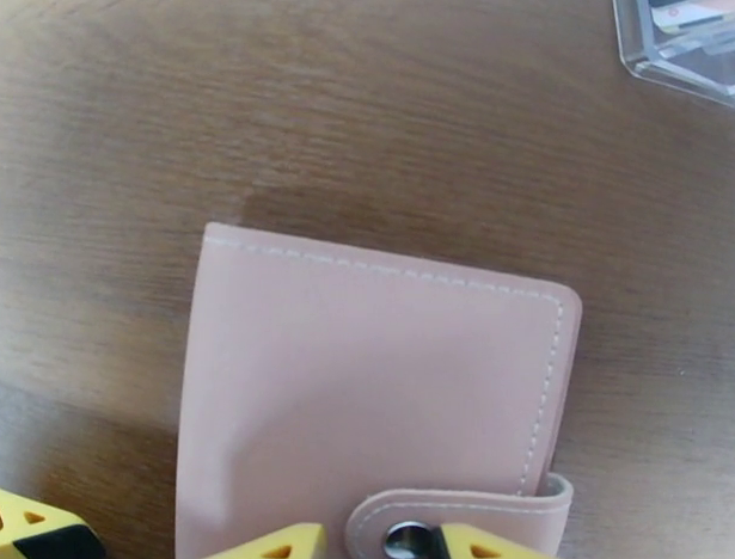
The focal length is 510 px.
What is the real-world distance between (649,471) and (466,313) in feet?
0.222

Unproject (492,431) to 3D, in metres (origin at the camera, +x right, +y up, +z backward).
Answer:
(0.024, -0.029, -0.092)

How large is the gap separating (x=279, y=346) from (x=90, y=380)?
56mm

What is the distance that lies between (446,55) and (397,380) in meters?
0.071

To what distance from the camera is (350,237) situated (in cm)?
10.5

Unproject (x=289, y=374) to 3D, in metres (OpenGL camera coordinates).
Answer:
(-0.015, -0.018, -0.092)

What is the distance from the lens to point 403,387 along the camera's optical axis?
0.092 meters

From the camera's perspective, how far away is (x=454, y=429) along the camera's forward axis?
0.092 metres

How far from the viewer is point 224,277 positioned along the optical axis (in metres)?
0.092

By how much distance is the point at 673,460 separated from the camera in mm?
104

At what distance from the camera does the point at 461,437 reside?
92 mm

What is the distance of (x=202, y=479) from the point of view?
0.304 ft

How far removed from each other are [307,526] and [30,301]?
0.090 meters

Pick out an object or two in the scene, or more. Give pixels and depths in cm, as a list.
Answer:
- card holder (371, 386): 9.2 cm

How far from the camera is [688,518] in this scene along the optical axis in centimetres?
10.4
